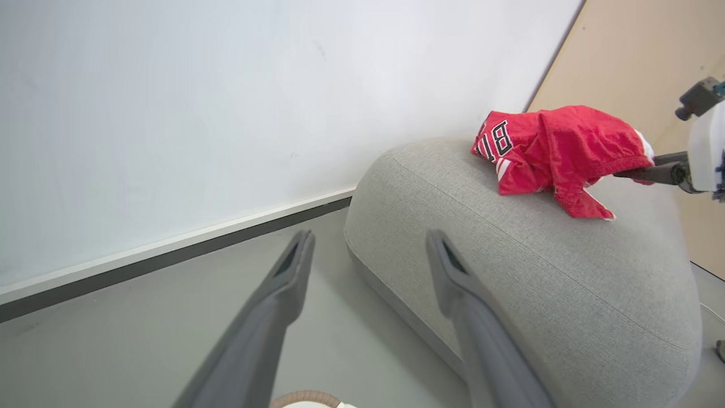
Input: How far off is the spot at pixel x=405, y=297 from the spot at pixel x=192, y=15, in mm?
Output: It comes to 554 mm.
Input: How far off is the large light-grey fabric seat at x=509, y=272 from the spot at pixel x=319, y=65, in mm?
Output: It comes to 510 mm.
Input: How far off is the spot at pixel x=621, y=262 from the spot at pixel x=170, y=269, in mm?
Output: It comes to 782 mm.
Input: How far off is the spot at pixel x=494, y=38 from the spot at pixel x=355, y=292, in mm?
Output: It comes to 957 mm.
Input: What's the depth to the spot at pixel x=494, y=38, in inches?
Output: About 36.5 in from the camera.
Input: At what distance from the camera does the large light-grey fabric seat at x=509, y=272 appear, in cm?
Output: Its depth is about 37.6 cm.
